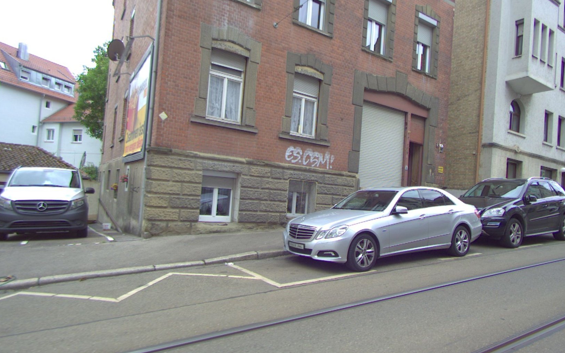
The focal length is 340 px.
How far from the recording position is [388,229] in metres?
6.28

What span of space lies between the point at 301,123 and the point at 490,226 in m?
5.75

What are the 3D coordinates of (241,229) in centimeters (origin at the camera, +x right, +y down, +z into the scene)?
(-110, 135, 900)

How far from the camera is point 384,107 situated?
1258cm

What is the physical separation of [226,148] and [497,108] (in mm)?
14104

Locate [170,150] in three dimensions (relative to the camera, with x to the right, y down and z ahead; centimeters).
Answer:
(-271, -61, 807)

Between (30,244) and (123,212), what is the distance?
3.79 metres

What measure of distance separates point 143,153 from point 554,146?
22.3 meters

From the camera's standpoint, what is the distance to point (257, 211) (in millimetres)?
9431

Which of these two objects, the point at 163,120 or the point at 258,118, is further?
the point at 258,118

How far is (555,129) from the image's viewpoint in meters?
20.7

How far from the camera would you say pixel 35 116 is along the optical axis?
113 ft

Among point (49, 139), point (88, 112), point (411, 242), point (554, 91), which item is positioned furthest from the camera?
point (49, 139)

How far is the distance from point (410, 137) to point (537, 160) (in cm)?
1030

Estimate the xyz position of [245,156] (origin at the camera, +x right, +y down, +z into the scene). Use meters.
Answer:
(-1.01, -0.51, 9.24)

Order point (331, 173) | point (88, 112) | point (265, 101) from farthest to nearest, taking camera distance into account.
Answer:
point (88, 112) → point (331, 173) → point (265, 101)

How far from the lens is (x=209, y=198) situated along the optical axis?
30.7 ft

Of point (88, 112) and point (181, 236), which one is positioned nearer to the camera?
point (181, 236)

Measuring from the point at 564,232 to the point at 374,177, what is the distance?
5.65 m

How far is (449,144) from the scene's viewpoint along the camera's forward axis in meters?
17.7

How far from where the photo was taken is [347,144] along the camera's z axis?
37.2 feet

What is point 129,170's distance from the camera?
10158 mm
